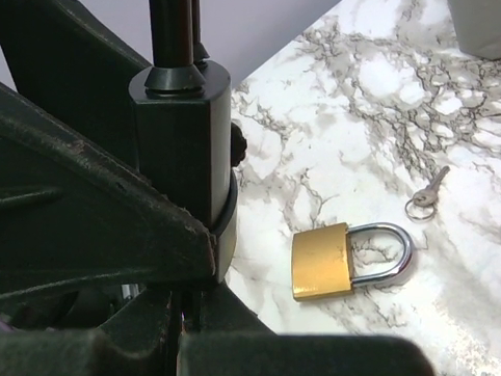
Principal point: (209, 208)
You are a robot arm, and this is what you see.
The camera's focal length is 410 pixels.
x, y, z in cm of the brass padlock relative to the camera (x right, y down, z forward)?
(9.7, 3.6, 35.5)

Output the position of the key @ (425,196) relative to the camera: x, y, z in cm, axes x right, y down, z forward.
(18.3, -1.0, 34.4)

